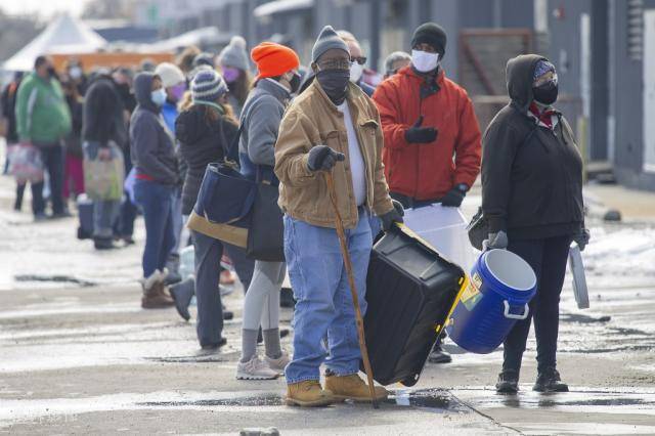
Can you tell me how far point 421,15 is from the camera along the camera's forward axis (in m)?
66.6

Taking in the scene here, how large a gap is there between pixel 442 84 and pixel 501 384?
116 inches

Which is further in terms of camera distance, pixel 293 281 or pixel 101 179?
pixel 101 179

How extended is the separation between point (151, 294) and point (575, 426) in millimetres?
10668

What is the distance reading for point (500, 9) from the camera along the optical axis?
2314 inches

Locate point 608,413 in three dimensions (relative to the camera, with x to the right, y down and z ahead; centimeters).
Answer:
(134, 94, 1579)

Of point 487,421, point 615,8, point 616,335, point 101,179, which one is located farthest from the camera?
point 615,8

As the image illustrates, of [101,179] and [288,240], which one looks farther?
[101,179]

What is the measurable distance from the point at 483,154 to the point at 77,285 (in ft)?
42.1

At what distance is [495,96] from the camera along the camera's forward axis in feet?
165

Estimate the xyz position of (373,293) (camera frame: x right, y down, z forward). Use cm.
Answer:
(23, 38, 1659)

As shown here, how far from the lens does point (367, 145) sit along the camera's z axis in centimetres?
1644

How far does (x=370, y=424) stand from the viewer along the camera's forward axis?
50.7ft

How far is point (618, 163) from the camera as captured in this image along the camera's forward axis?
1775 inches

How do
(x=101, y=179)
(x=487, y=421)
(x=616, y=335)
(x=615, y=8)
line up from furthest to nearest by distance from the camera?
(x=615, y=8), (x=101, y=179), (x=616, y=335), (x=487, y=421)

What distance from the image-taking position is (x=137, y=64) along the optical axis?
6506 centimetres

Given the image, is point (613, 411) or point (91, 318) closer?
point (613, 411)

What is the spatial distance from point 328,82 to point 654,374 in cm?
312

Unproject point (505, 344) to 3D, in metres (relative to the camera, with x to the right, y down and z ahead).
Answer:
(0.94, 0.67, 17.41)

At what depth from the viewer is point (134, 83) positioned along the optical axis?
25.2 metres

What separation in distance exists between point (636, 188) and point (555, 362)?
2628 cm

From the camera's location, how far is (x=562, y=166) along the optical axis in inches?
667

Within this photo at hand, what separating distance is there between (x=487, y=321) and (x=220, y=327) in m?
4.28
